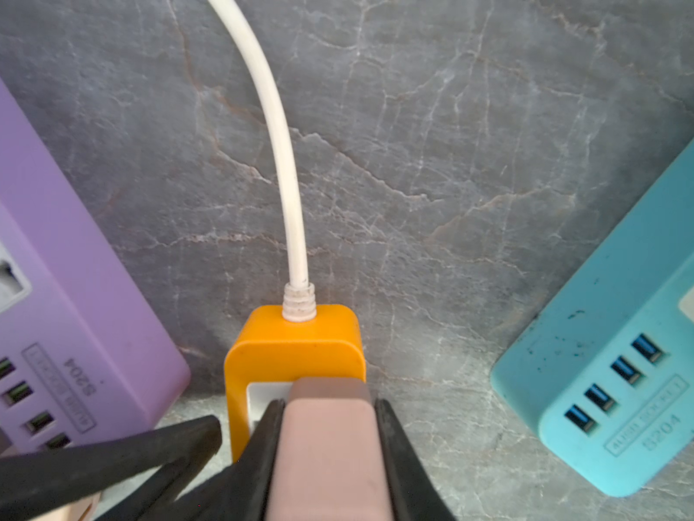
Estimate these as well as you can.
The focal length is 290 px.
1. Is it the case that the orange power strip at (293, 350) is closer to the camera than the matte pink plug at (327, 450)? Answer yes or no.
No.
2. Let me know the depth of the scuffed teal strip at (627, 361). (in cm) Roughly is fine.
11 centimeters.
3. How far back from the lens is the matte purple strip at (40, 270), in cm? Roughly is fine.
9 centimeters.
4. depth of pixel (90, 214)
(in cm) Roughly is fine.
11 centimeters.
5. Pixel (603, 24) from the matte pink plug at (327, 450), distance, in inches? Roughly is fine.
7 inches.
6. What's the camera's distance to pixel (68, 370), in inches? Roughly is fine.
4 inches.
